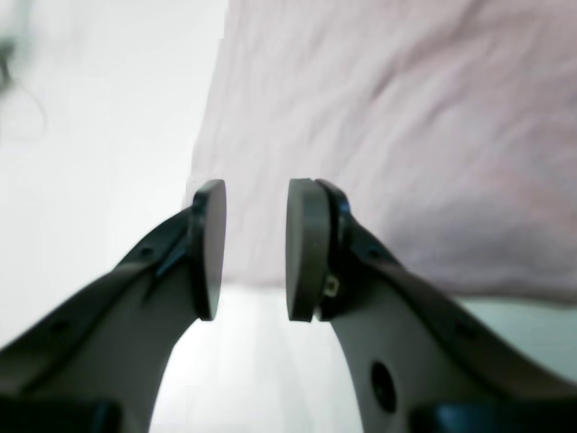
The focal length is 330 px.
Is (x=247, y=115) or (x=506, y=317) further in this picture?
(x=247, y=115)

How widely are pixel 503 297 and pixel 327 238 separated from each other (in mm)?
143

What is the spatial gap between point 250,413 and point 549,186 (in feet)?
0.707

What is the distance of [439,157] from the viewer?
8.27 inches

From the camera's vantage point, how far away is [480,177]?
202 millimetres

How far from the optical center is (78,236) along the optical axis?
0.252m

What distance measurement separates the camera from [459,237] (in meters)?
0.192

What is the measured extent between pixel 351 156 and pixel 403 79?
6.6 cm

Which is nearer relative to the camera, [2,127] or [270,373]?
[270,373]

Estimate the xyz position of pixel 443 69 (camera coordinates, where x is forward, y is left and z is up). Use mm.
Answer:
(225, -103, 98)

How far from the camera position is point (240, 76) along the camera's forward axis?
0.856 ft

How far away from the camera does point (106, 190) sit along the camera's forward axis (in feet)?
0.848

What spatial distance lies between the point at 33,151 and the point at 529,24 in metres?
0.402

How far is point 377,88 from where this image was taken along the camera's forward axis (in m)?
0.233

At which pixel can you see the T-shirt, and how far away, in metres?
[449,121], 0.215 metres

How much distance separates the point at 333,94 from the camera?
239 mm

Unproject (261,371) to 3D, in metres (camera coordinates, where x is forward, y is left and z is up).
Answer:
(0.190, 0.016, -0.091)

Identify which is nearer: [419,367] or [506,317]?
[419,367]
